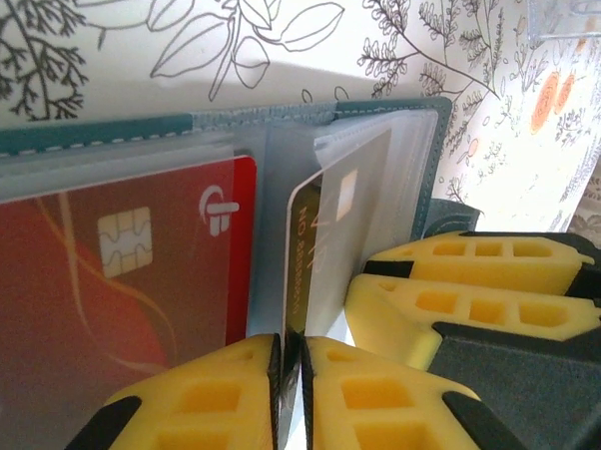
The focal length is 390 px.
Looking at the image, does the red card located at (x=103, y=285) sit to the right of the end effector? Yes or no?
No

